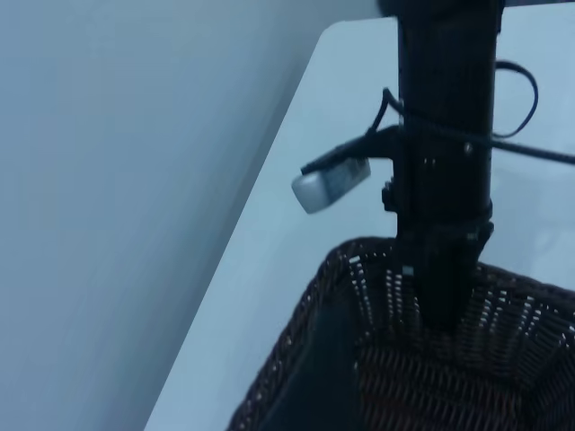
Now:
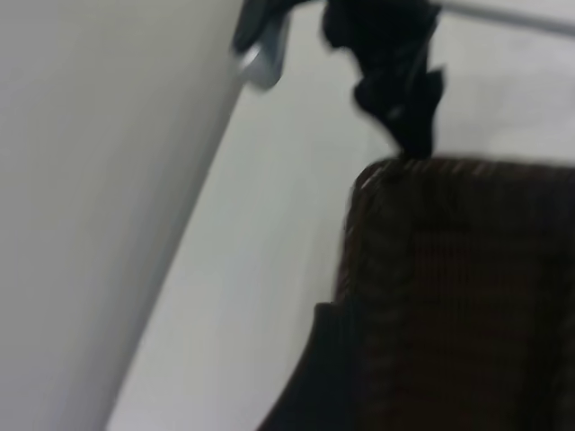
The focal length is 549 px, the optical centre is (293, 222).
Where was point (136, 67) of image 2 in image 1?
[149, 177]
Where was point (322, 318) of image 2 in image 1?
on the gripper
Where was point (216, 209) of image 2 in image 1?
[220, 312]
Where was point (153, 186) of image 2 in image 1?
[158, 288]
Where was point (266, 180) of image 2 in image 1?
[270, 284]
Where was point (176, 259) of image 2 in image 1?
[178, 363]
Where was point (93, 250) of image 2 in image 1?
[96, 354]
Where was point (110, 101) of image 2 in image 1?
[123, 208]
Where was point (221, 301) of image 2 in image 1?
[222, 408]
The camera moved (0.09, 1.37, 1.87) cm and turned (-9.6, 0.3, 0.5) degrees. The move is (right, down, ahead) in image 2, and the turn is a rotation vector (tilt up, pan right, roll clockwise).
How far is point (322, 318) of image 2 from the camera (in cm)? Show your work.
Match in image 1: it moves with the camera, so can't triangulate
Depth ≈ 11.7 cm
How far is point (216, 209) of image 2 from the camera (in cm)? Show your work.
Match in image 1: (220, 312)
Lens distortion: small
With the camera's turn undone = (220, 312) rotated by (9.6, -0.3, -0.5) degrees = (218, 220)
Disparity in y = 220 - 209 = 11 px
Pixels from centre = 220 - 222 = -2 px
Depth = (focal length · move down - pixels from centre · move ahead) / disparity = (549 · 1.37 - (-2) · 1.87) / 11 = (752.13 - (-3.74)) / 11 = 755.87 / 11 = 68.7 cm
